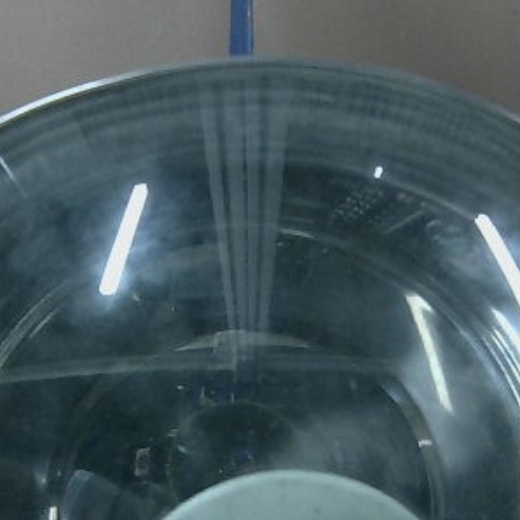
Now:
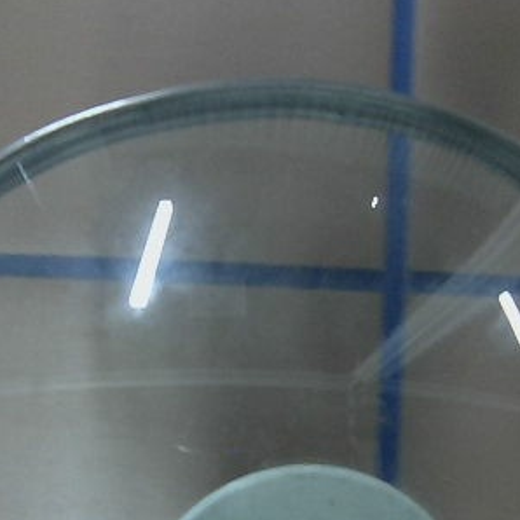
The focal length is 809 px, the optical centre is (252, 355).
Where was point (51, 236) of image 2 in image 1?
out of view
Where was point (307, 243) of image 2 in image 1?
out of view
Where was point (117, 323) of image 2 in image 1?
out of view
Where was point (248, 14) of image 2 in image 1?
out of view
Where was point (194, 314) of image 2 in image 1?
out of view
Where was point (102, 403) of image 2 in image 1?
out of view
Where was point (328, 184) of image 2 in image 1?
out of view
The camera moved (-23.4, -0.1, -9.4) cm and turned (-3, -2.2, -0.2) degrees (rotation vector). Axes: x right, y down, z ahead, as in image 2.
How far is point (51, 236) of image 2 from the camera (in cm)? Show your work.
In image 1: out of view, so can't triangulate
Estimated depth ~ 34.0 cm
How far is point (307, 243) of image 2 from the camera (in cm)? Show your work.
In image 1: out of view, so can't triangulate
Estimated depth ~ 35.1 cm
